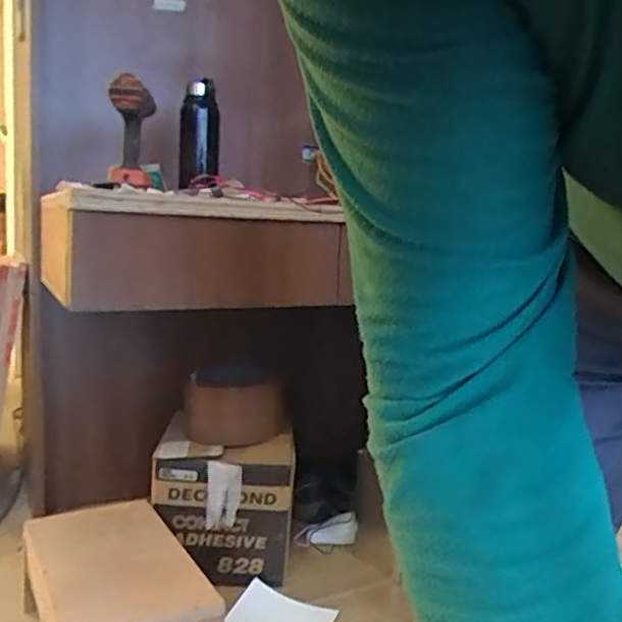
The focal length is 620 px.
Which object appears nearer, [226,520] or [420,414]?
[420,414]

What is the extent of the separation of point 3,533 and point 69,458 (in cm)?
20.1

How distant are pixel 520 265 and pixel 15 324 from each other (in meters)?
1.322

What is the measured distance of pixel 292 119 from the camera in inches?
63.06

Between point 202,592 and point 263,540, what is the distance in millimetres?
276

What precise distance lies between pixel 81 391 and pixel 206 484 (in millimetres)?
382

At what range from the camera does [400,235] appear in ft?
0.833

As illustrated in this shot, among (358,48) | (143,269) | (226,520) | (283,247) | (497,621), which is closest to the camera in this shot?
(358,48)

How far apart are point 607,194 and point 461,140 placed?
100 mm

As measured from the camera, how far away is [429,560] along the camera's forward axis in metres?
0.275

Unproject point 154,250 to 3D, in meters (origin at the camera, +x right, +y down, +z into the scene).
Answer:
(-0.229, -0.089, 0.911)

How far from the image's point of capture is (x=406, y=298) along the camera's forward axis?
266 millimetres

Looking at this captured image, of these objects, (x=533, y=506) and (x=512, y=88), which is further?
(x=533, y=506)

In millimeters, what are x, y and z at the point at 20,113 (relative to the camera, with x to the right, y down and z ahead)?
(-908, -617, 1945)

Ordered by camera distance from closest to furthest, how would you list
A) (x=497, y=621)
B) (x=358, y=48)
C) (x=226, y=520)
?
(x=358, y=48) < (x=497, y=621) < (x=226, y=520)

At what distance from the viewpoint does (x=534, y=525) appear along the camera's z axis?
0.260 m

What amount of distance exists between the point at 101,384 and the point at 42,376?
0.565 ft

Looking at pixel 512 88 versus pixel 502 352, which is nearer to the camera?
pixel 512 88

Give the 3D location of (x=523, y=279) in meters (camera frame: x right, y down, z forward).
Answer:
(0.089, -0.013, 0.260)

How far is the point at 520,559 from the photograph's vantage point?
0.258 metres

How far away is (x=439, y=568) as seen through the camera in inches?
10.71

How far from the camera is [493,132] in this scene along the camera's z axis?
0.231 metres

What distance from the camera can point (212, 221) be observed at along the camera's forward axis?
0.961 meters
